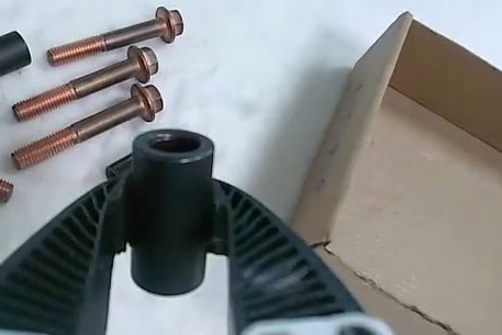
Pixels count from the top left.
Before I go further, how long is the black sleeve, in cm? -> 4.3 cm
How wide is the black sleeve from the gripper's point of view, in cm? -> 2.3 cm
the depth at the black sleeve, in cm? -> 12.2 cm
